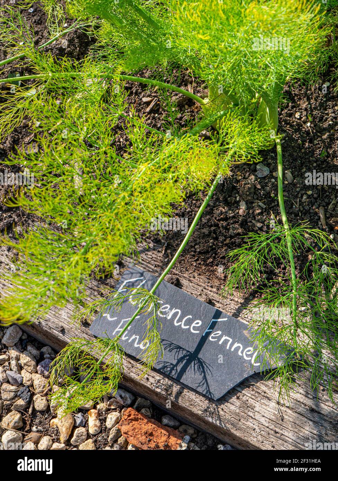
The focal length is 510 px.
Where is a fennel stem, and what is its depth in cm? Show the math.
Pixel: (169, 265)
Endpoints: (84, 382), (220, 174)
Apparent size = √((220 − 84)² + (382 − 174)²) = 249 px
Physical size ≈ 28.9 cm
Depth = focal length × physical size ÷ apparent size = 510 × 28.9 ÷ 249 = 59.2 cm
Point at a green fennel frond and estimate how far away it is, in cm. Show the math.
Pixel: (85, 372)
Endpoints: (52, 402), (118, 343)
Apparent size = √((118 − 52)² + (402 − 343)²) = 89 px
Physical size ≈ 10.8 cm
Depth = focal length × physical size ÷ apparent size = 510 × 10.8 ÷ 89 = 61.9 cm
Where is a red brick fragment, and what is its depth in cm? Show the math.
Pixel: (148, 432)
Endpoints: (119, 420), (179, 444)
Apparent size = √((179 − 119)² + (444 − 420)²) = 65 px
Physical size ≈ 8.1 cm
Depth = focal length × physical size ÷ apparent size = 510 × 8.1 ÷ 65 = 63.6 cm
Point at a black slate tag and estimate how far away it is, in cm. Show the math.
Pixel: (187, 337)
Endpoints: (116, 289), (259, 372)
Apparent size = √((259 − 116)² + (372 − 289)²) = 165 px
Physical size ≈ 20.2 cm
Depth = focal length × physical size ÷ apparent size = 510 × 20.2 ÷ 165 = 62.4 cm
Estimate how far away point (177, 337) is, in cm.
63.1
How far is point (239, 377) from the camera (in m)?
0.604
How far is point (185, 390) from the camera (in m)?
0.614
